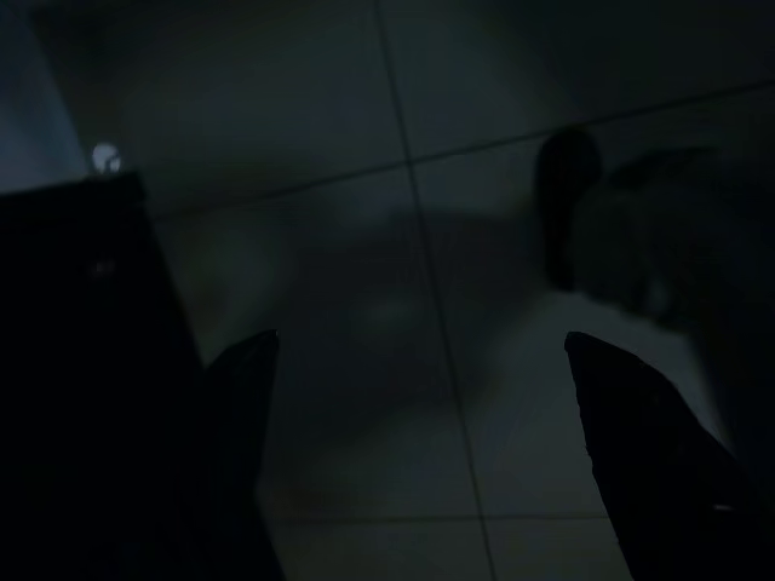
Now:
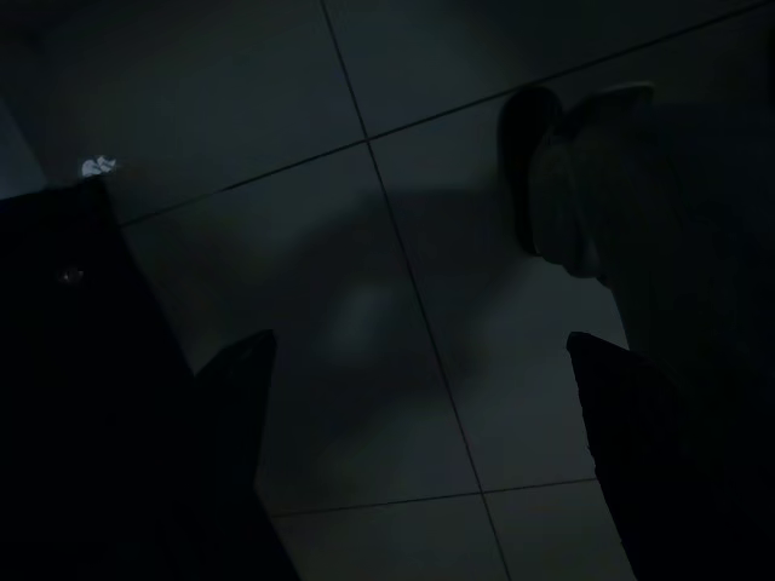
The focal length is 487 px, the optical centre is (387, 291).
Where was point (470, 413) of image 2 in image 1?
[478, 436]
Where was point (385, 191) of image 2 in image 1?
[420, 213]
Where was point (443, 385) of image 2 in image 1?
[455, 407]
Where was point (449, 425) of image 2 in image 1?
[456, 446]
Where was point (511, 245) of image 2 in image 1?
[537, 276]
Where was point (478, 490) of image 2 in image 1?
[477, 513]
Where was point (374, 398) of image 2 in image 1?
[384, 414]
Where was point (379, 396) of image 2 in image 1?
[390, 412]
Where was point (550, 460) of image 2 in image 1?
[551, 489]
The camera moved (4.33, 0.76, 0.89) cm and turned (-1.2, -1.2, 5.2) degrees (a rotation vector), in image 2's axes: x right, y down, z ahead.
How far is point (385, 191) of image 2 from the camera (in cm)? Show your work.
Same point in image 1: (420, 213)
Lens distortion: small
With the camera's turn undone = (420, 213) rotated by (1.2, 1.2, -5.2) degrees = (423, 199)
Disparity in x = 423 - 385 = 38 px
Pixels from centre = 423 - 387 = 36 px
Depth = (focal length * move right - pixels from centre * move ahead) / disparity = (487 * 4.33 - 36 * 0.89) / 38 = (2108.71 - 32.04) / 38 = 2076.67 / 38 = 54.6 cm
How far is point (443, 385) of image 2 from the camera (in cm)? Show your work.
Same point in image 1: (455, 407)
Lens distortion: small
With the camera's turn undone = (455, 407) rotated by (1.2, 1.2, -5.2) degrees = (475, 390)
Disparity in x = 475 - 443 = 32 px
Pixels from centre = 475 - 387 = 88 px
Depth = (focal length * move right - pixels from centre * move ahead) / disparity = (487 * 4.33 - 88 * 0.89) / 32 = (2108.71 - 78.32) / 32 = 2030.39 / 32 = 63.4 cm
